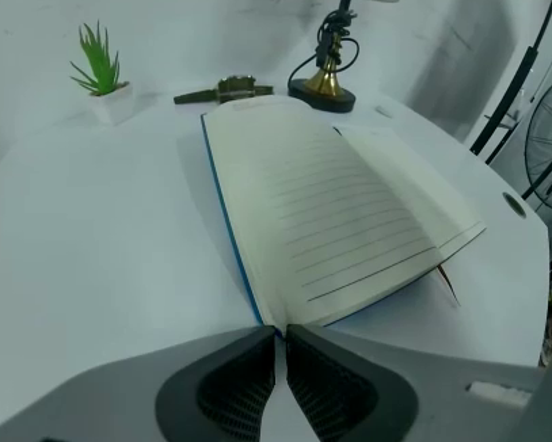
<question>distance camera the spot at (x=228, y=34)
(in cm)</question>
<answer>27.9</answer>
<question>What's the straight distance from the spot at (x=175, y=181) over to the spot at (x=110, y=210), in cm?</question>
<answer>6.8</answer>
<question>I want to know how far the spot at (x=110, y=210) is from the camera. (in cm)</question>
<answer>16.1</answer>
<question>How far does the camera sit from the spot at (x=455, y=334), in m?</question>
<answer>0.116</answer>
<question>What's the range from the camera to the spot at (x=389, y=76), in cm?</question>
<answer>51.7</answer>
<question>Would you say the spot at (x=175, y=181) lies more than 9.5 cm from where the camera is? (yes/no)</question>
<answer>Yes.</answer>
